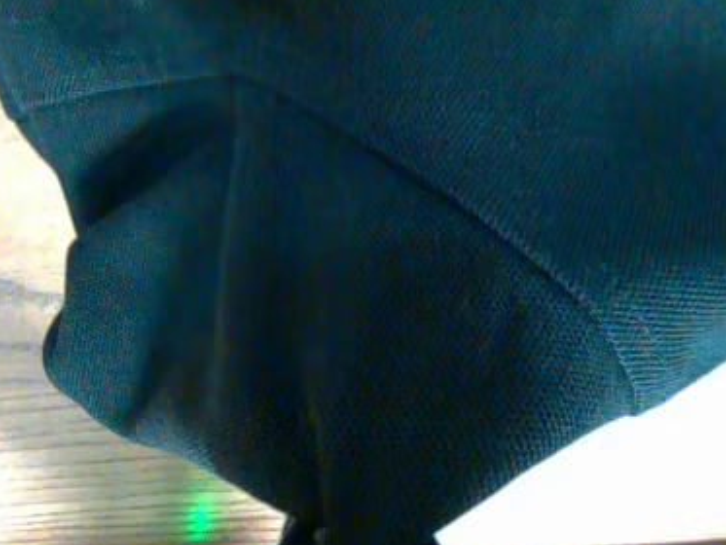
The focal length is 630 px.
Length of the straight line joining the surface at (633, 135) and the surface at (26, 512)? (Unit: millimeters) Number only.
240
How far off is the surface at (688, 503) from whoever took this picture? (Unit: millimeters) Number only.
225
Is the surface at (26, 512) nearer to the camera than the surface at (133, 252), or the other way round?
surface at (133, 252)
What's the difference between how far the surface at (633, 135) is and how far the surface at (368, 487) is from the camera? (Unit: millimeters) Number only.
51
